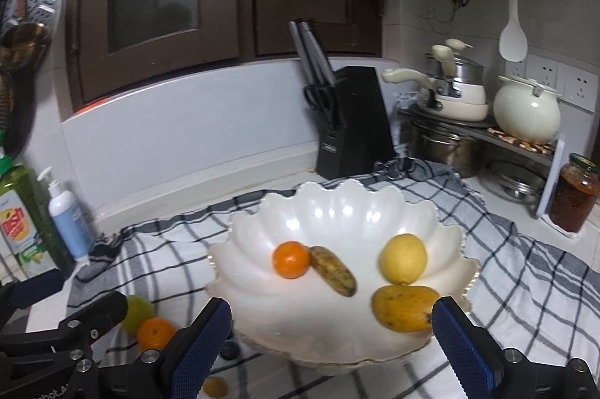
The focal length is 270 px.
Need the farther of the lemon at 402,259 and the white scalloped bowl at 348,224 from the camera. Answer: The white scalloped bowl
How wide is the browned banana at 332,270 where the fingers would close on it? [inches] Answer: 1.2 in
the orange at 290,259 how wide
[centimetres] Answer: 4.7 cm
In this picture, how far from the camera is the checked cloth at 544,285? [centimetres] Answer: 28.4 cm
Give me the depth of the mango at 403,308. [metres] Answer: 0.235 m
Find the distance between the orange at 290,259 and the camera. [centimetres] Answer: 30.3 cm
